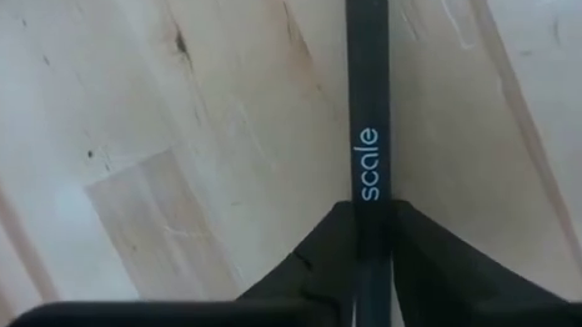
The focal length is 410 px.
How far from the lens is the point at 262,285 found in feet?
0.214

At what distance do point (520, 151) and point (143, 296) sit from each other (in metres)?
0.111

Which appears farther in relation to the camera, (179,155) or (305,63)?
(179,155)

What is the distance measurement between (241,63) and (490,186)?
63 millimetres

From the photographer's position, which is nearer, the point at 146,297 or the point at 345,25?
the point at 345,25

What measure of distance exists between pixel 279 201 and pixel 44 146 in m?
0.071

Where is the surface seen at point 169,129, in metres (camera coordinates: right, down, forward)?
(-0.031, -0.009, 0.108)

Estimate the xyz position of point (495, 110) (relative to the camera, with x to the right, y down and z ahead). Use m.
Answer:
(0.044, -0.011, 0.082)

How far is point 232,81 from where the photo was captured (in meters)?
0.099

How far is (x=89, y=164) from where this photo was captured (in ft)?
0.390

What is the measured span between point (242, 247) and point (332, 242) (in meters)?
0.039

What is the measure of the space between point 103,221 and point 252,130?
2.23 inches

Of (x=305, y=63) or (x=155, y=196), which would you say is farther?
(x=155, y=196)

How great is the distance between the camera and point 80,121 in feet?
0.379

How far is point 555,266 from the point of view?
87 mm

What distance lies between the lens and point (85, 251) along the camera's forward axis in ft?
0.422

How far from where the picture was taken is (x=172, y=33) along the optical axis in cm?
10.0

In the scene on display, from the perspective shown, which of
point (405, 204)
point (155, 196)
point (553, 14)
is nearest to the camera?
point (553, 14)

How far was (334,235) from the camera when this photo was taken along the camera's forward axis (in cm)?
8.3

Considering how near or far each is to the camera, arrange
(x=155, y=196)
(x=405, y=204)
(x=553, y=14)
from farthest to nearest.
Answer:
(x=155, y=196) → (x=405, y=204) → (x=553, y=14)

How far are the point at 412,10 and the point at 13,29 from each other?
0.104 metres

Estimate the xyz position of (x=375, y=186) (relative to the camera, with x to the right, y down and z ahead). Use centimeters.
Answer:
(1.8, 0.5, 8.6)

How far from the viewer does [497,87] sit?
0.081 meters
